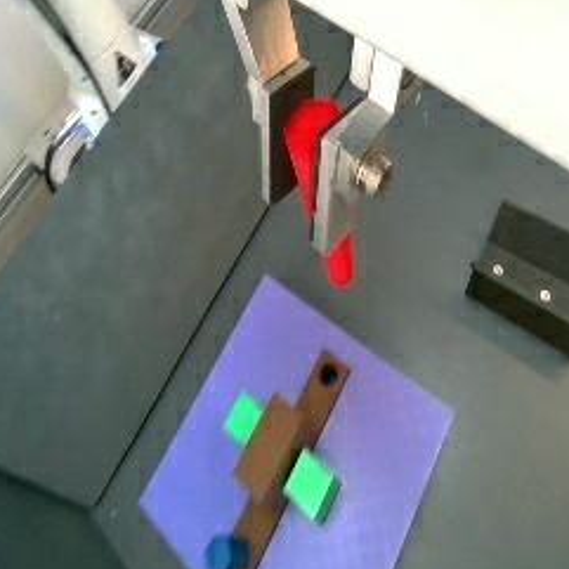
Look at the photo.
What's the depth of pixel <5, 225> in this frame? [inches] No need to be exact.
29 inches
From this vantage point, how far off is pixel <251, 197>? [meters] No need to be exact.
0.52 meters
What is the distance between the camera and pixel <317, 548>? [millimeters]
332 millimeters
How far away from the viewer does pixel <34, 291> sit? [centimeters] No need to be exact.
41 centimeters
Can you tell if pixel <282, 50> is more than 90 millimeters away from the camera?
yes
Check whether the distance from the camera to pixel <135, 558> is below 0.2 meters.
no
